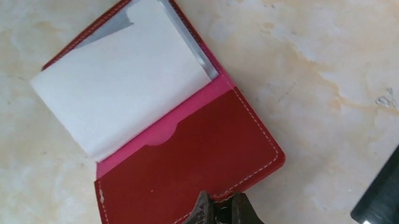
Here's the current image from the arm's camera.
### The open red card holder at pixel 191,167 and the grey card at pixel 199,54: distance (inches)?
2.6 in.

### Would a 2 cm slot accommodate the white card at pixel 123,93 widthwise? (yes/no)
No.

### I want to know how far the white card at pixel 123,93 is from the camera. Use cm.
17.9 cm.

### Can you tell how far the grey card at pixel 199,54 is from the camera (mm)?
177 mm.

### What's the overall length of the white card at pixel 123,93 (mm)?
89 mm.

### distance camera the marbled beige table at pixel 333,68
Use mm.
183 mm.

